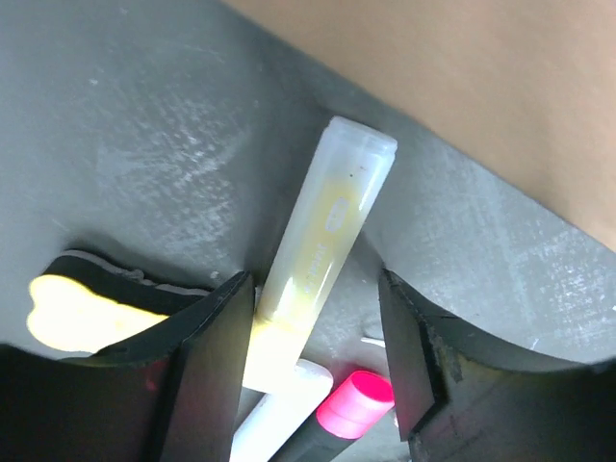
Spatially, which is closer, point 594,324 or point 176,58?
point 176,58

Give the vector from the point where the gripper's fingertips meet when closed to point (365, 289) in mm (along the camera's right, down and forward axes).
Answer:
(20, 4, 5)

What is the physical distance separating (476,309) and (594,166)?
0.070 meters

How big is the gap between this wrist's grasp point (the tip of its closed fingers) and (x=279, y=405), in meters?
0.071

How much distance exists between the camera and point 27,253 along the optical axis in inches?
5.79

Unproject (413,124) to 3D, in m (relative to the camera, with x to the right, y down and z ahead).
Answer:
(0.032, -0.034, 0.119)

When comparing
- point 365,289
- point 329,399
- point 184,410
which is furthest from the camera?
point 329,399

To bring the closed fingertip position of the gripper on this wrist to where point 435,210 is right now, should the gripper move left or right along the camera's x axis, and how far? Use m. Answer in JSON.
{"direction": "right", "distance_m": 0.043}

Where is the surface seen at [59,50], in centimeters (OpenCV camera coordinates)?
(-7.4, -5.3, 10.9)

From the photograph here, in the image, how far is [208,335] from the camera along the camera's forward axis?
90mm

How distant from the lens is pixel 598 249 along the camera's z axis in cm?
14.2

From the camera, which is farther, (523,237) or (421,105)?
(523,237)

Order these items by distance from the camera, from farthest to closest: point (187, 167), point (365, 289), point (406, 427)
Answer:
point (365, 289) → point (187, 167) → point (406, 427)

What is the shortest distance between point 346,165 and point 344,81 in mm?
25

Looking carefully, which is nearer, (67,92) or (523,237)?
(67,92)

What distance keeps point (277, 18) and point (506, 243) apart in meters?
0.111

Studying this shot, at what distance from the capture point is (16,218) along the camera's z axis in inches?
5.47

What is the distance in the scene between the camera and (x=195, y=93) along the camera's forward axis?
11.5 cm

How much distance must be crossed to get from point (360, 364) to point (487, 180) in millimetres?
102

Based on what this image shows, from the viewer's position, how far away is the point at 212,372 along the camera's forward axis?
0.093m

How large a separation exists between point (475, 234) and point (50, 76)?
0.151 meters

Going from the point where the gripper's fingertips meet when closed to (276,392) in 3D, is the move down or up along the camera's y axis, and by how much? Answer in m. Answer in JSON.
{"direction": "down", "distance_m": 0.049}

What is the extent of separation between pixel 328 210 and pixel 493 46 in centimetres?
6.7

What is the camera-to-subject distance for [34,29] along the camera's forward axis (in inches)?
4.18

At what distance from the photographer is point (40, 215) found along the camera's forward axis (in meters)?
0.138

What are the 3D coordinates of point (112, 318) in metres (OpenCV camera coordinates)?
(-0.075, 0.032, 0.139)

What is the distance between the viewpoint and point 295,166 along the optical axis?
12.7cm
